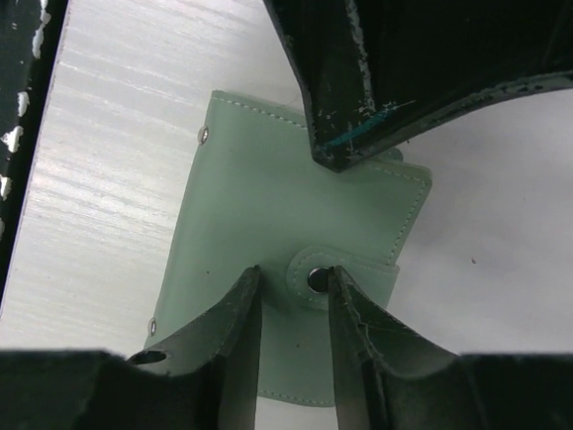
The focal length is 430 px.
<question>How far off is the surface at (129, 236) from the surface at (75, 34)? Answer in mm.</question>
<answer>I get 71 mm.</answer>
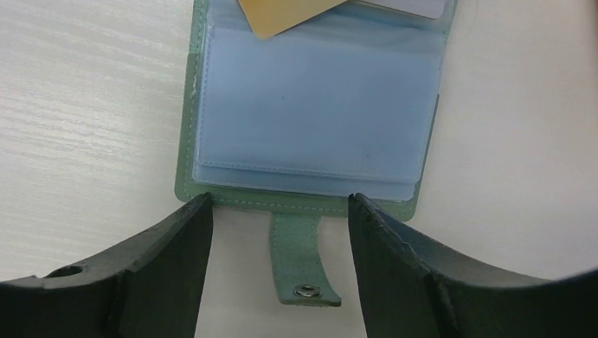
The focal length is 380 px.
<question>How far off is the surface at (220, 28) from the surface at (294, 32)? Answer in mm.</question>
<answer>I get 27 mm.</answer>
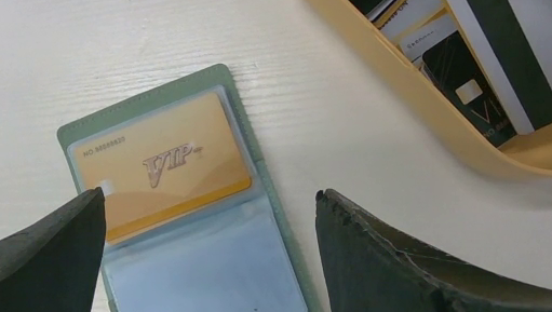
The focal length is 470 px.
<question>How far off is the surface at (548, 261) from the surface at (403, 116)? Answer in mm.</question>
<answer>I get 97 mm.</answer>
